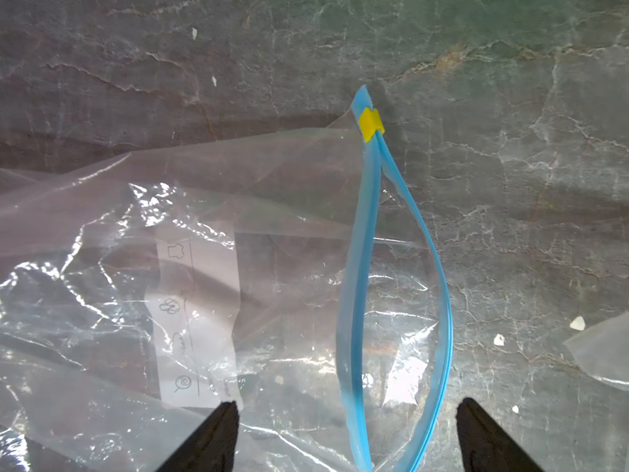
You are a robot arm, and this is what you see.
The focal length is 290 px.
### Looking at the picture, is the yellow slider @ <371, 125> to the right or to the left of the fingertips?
Right.

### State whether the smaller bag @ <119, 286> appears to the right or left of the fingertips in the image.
Left.

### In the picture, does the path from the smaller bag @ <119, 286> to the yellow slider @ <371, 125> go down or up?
Up.

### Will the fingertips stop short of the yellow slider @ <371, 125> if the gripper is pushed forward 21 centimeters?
No.

